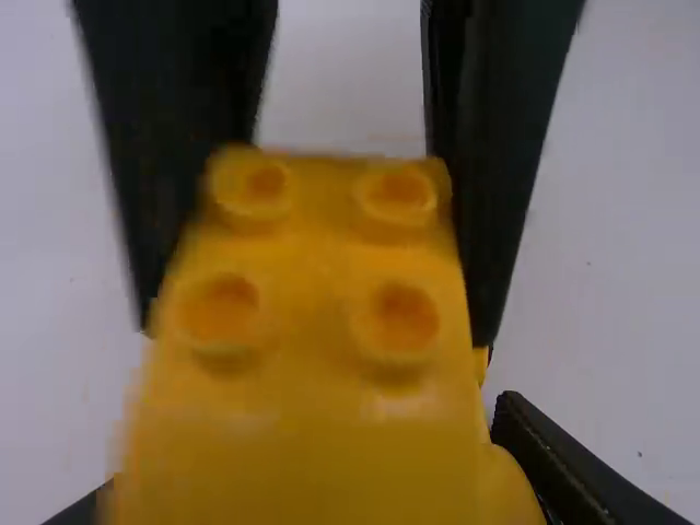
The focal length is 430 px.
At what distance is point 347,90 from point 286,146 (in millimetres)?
45

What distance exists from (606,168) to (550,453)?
124mm

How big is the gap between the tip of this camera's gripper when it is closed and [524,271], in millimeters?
67

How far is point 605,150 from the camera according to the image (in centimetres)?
16.0

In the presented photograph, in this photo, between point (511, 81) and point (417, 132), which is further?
point (417, 132)

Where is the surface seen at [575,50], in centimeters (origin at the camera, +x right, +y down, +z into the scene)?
(10.6, -10.5, 20.6)

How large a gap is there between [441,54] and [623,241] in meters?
0.09

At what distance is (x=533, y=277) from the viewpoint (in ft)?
0.41

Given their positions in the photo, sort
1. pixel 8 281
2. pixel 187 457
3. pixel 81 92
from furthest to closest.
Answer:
1. pixel 81 92
2. pixel 8 281
3. pixel 187 457

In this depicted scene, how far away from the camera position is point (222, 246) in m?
0.05

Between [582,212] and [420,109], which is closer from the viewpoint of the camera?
[582,212]

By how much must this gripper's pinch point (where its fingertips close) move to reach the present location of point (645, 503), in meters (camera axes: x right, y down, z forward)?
(0.037, -0.003, -0.039)

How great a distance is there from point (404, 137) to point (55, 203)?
0.434 ft

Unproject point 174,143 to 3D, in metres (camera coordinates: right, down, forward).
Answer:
(-0.021, -0.014, 0.047)

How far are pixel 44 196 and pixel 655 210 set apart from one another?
216mm

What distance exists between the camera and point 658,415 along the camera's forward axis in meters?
0.10

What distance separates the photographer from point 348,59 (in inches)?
8.18

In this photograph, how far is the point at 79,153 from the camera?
0.563 feet

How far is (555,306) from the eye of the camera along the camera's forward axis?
12.0 centimetres

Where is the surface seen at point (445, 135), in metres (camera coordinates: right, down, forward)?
(0.016, -0.024, 0.078)

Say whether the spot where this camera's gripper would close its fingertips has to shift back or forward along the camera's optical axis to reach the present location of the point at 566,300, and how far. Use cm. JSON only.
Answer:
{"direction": "forward", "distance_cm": 2.6}

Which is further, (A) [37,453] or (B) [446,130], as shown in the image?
(A) [37,453]

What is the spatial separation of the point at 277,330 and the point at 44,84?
23.6cm

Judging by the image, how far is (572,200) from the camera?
145mm

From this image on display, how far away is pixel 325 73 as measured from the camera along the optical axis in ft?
0.66

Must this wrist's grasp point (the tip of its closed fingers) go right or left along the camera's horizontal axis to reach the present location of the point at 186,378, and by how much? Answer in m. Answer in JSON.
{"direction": "left", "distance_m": 0.017}

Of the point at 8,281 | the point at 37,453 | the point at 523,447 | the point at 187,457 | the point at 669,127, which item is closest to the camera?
the point at 187,457
